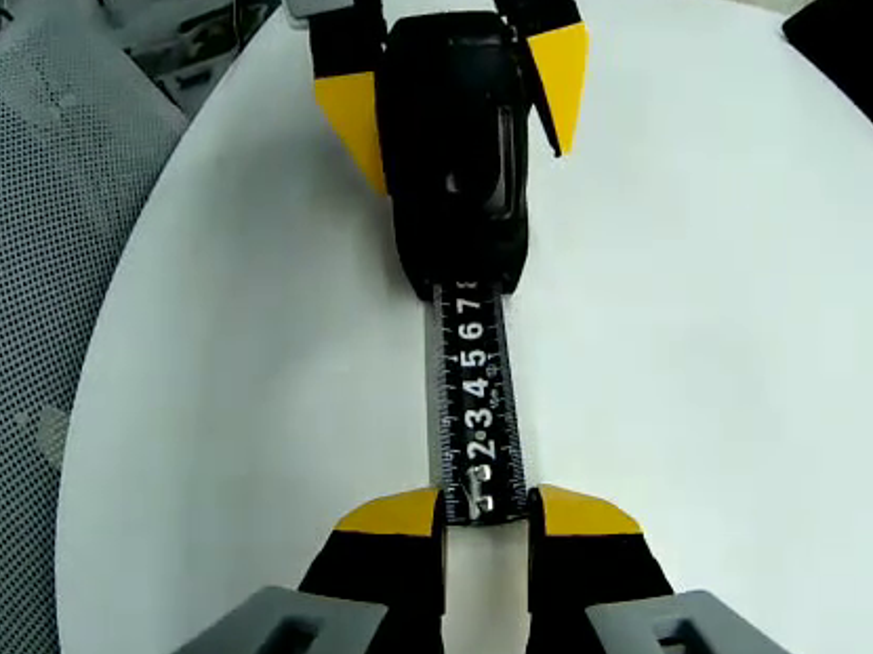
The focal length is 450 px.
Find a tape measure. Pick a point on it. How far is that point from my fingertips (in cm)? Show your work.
Where the fingertips would meet: pixel (502, 471), depth: about 12.5 cm
Tape measure: pixel (476, 406), depth: about 13.3 cm
Forward = object depth - fingertip depth = 13.3 - 12.5 = 0.8 cm
Right of the fingertips: about -0.8 cm
Down from the fingertips: about -1.9 cm
Straight-line distance = sqrt(forward^2 + right^2 + down^2) = sqrt(0.8^2 + (-0.8)^2 + (-1.9)^2) = 2.2 cm
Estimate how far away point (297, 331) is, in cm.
16.1
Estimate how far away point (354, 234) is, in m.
0.19
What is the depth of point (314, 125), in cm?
24.7
